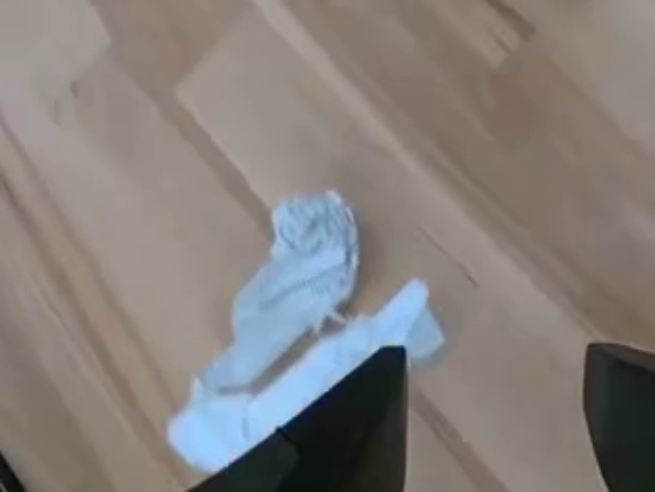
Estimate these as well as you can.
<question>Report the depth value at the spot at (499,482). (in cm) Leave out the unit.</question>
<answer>20.4</answer>
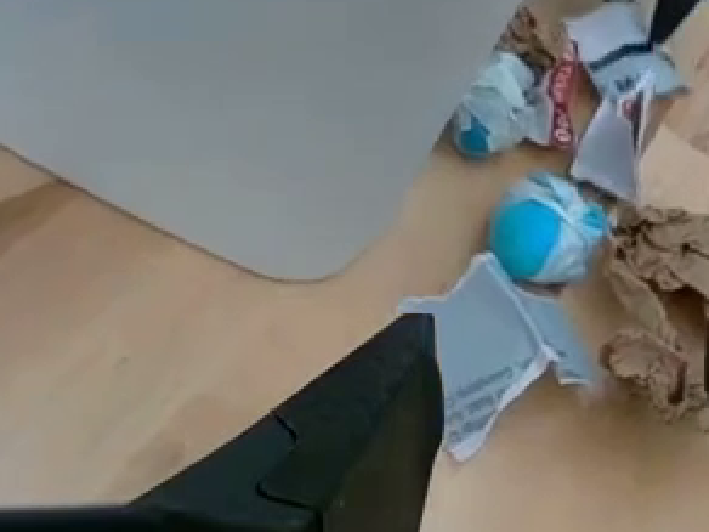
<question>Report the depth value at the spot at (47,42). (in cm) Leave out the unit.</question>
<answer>25.3</answer>
